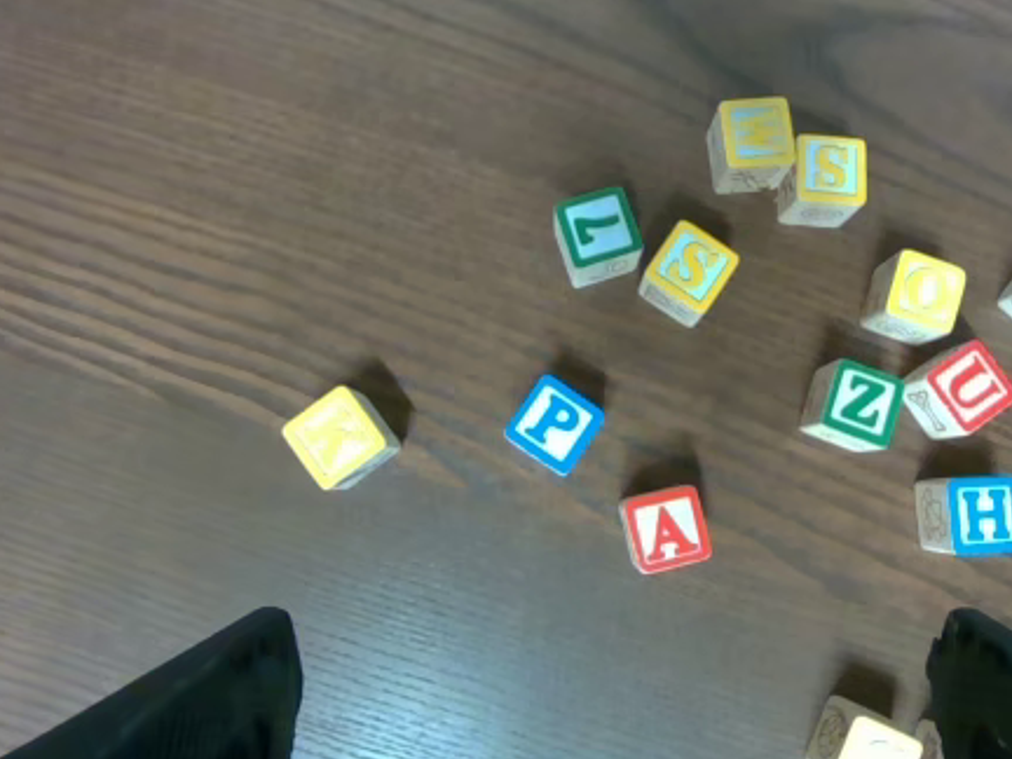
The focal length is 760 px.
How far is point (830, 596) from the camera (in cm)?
33.0
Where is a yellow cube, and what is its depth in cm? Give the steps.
Location: (689, 270)
Edge pixels: (663, 311), (712, 237)
Span in pixels = √((712 - 663)² + (311 - 237)²) = 89 px
Actual span ≈ 3.7 cm
Distance from the camera = focal length × actual span / span in pixels = 760 × 3.7 / 89 = 31.6 cm
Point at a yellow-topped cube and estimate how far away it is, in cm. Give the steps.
Location: (914, 282)
Edge pixels: (872, 284), (957, 312)
Span in pixels = √((957 - 872)² + (312 - 284)²) = 89 px
Actual span ≈ 3.6 cm
Distance from the camera = focal length × actual span / span in pixels = 760 × 3.6 / 89 = 30.7 cm
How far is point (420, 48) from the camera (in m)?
0.352
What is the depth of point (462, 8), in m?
0.356
